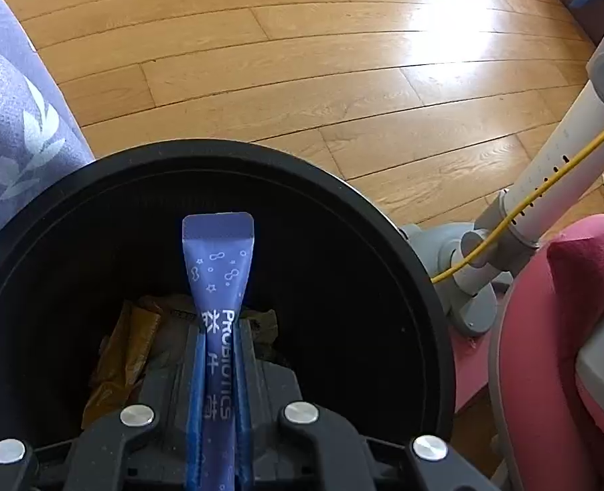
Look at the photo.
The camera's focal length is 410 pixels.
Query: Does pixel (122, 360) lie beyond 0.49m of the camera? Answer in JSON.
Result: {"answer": false}
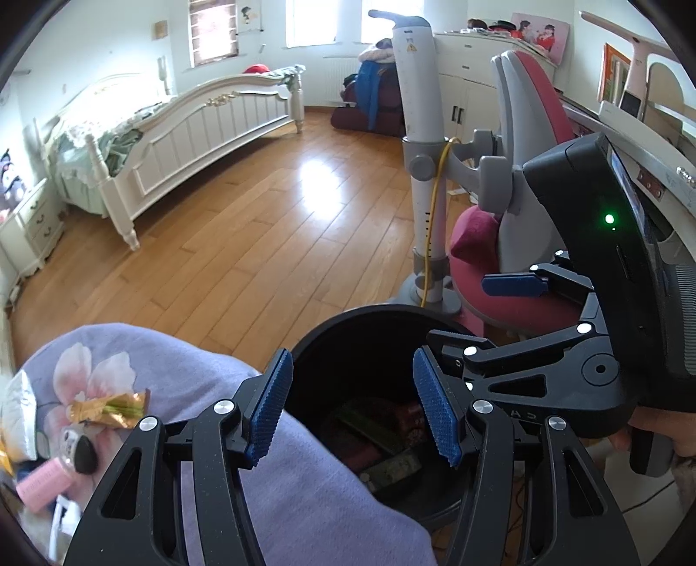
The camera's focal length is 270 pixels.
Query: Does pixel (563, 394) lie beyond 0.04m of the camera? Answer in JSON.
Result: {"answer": true}
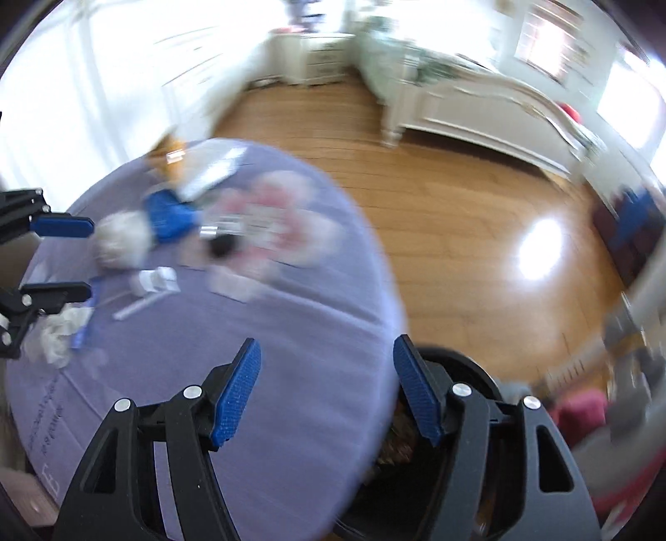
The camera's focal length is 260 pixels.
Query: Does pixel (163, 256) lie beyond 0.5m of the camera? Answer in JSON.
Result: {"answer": false}
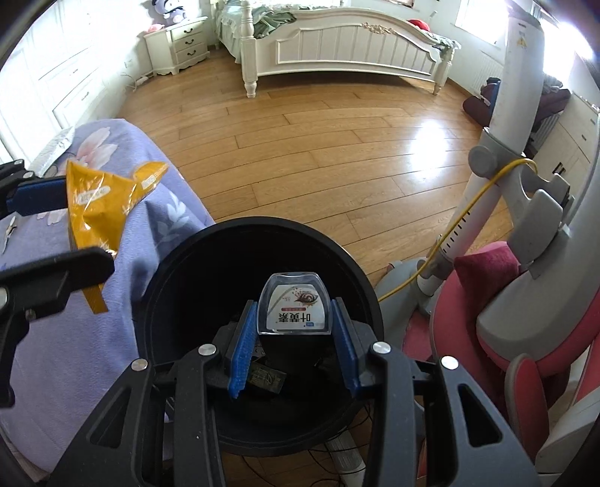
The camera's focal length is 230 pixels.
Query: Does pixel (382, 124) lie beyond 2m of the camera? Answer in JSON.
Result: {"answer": false}
